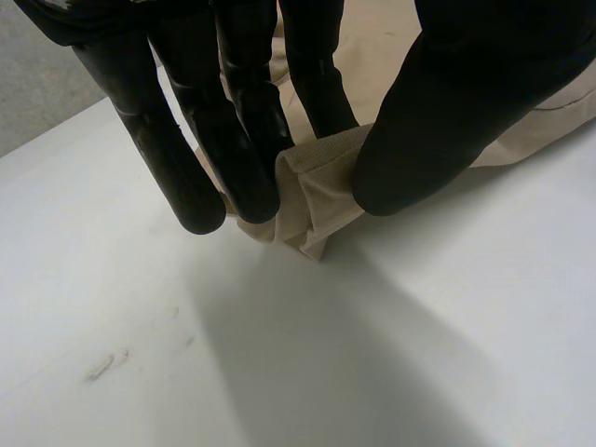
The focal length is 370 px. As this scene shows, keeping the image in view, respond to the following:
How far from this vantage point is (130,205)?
0.307 metres

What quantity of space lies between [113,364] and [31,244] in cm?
20.1

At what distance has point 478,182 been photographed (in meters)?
0.191

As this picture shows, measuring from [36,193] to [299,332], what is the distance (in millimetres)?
394

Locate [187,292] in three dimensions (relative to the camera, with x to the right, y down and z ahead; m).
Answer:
(-0.064, 0.038, 0.211)

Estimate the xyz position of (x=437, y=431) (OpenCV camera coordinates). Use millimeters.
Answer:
(48, 71, 125)

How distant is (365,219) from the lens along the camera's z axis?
0.200 meters

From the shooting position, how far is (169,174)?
4.46 inches

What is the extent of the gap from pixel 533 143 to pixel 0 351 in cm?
33.7

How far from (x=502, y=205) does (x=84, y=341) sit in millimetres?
242

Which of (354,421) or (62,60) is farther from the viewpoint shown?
(62,60)

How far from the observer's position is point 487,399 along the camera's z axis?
126 millimetres

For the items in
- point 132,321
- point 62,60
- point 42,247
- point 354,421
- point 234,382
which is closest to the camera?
point 354,421

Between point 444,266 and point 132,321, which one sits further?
point 132,321

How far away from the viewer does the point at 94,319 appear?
0.223 m

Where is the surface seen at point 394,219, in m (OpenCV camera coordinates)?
(0.050, -0.004, 0.194)

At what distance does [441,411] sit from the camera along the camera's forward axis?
5.04 inches

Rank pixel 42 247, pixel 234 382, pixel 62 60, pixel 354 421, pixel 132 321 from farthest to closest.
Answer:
pixel 62 60, pixel 42 247, pixel 132 321, pixel 234 382, pixel 354 421

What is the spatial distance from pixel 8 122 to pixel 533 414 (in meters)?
0.753

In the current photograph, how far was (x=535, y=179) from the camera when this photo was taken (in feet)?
0.594

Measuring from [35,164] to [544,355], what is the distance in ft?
1.940

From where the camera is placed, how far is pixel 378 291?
6.64 inches

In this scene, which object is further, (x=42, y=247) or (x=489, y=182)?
(x=42, y=247)
